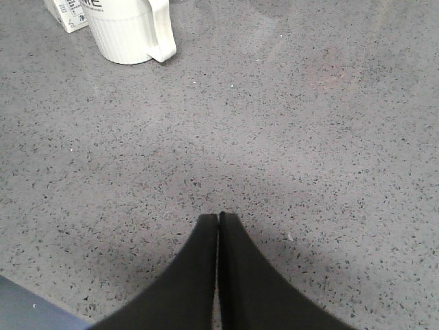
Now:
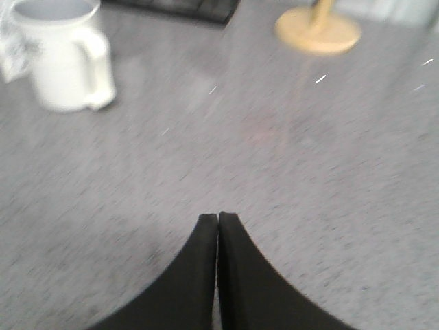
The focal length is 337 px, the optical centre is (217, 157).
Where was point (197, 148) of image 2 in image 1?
[268, 103]
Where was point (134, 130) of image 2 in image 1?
[200, 84]
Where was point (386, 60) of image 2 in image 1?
out of view
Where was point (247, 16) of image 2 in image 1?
out of view
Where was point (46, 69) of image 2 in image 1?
[109, 19]
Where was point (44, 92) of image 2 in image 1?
[108, 44]
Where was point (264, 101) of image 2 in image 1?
[340, 45]
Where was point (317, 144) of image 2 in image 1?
[405, 95]
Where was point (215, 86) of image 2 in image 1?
[283, 29]
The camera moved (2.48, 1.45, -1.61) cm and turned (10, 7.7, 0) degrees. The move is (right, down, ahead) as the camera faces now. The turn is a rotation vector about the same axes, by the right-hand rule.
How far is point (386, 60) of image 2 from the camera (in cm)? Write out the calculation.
In image 1: out of view, so can't triangulate
Depth by eye ≈ 51.6 cm
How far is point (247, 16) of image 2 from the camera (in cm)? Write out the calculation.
In image 1: out of view, so can't triangulate
Depth by eye ≈ 59.2 cm
